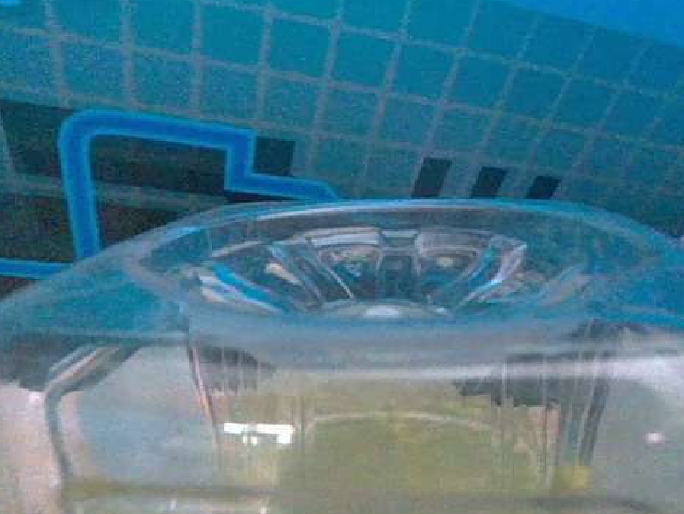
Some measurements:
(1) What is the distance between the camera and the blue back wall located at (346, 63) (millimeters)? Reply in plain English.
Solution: The range from the camera to the blue back wall located at (346, 63) is 342 millimeters.
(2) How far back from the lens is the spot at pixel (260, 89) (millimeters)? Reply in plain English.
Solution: Seen from the camera, the spot at pixel (260, 89) lies at a depth of 350 millimeters.
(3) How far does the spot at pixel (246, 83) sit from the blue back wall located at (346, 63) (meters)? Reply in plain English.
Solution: The distance from the blue back wall located at (346, 63) to the spot at pixel (246, 83) is 0.061 meters.
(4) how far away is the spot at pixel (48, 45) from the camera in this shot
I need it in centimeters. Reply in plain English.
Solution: The spot at pixel (48, 45) sits 32.6 centimeters from the camera.
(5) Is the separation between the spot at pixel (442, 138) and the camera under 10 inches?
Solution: nope
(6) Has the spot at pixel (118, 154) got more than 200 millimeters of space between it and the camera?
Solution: yep
